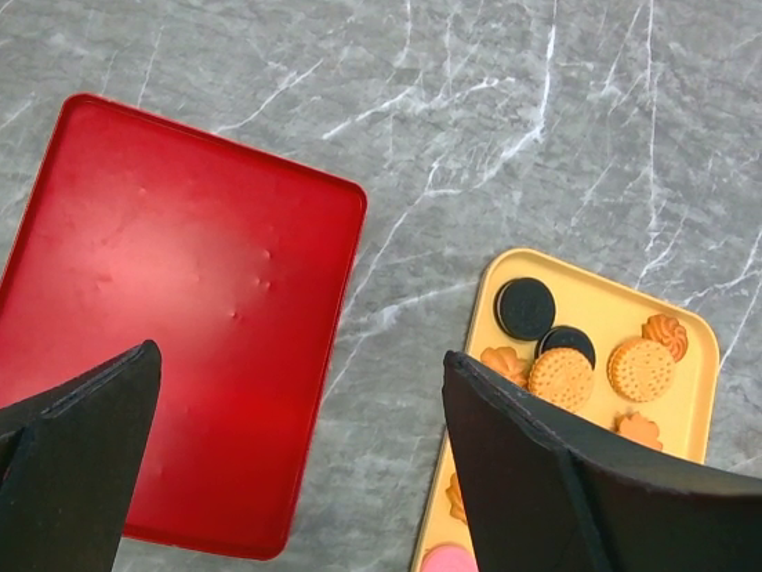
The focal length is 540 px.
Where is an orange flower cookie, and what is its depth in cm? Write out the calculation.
Location: (661, 328)
Edges: (648, 319), (686, 348)
Size in pixels = sqrt((686 - 648)^2 + (348 - 319)^2) = 48 px
Actual size ≈ 3.9 cm
Distance from the camera = focal length * actual size / size in pixels = 540 * 3.9 / 48 = 43.9 cm
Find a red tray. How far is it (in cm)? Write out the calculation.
Location: (171, 234)
Edges: (3, 278), (322, 386)
Size in pixels = sqrt((322 - 3)^2 + (386 - 278)^2) = 337 px
Actual size ≈ 20.3 cm
Distance from the camera = focal length * actual size / size in pixels = 540 * 20.3 / 337 = 32.5 cm
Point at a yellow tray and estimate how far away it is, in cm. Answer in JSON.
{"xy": [597, 306], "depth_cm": 41.7}
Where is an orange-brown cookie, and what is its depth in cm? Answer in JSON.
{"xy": [561, 379], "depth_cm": 37.5}
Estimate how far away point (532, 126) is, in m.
0.42
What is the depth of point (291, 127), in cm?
36.9
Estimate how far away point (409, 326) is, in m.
0.38
